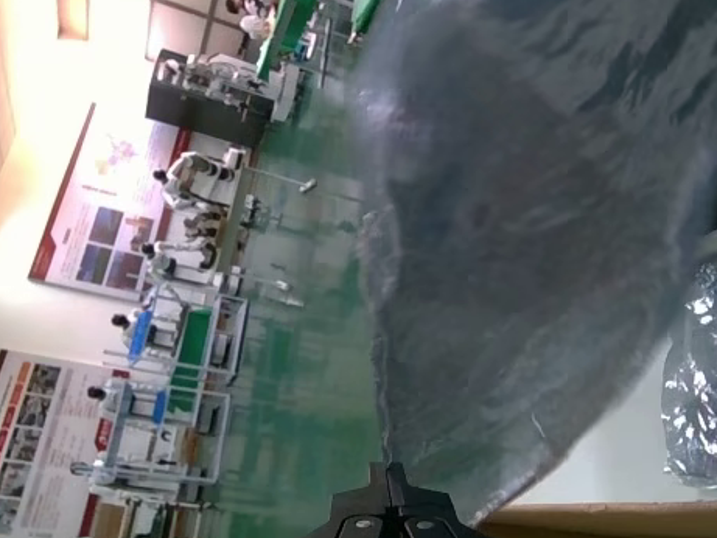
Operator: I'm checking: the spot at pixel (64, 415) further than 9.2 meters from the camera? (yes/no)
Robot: No.
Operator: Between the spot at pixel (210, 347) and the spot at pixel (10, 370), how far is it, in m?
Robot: 2.50
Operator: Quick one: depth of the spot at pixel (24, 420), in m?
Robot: 6.93
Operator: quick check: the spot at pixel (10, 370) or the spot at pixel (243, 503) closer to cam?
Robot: spot at pixel (243, 503)
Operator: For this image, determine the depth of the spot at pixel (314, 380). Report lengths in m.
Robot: 4.05
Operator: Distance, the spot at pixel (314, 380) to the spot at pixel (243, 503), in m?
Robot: 1.69
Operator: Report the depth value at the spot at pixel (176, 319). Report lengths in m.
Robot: 6.78
